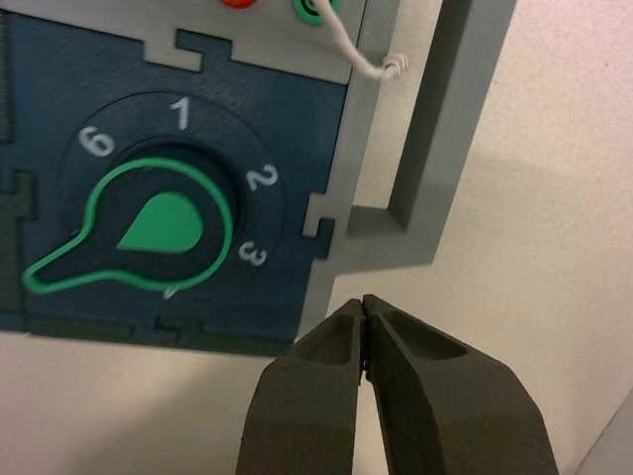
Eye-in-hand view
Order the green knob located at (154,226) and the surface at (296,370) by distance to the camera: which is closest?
surface at (296,370)

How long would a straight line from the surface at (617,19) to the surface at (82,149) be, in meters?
0.262

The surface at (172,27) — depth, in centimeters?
12.0

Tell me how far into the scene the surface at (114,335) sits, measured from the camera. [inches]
6.4

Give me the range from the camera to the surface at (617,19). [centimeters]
21.3

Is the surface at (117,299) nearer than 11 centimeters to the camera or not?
no

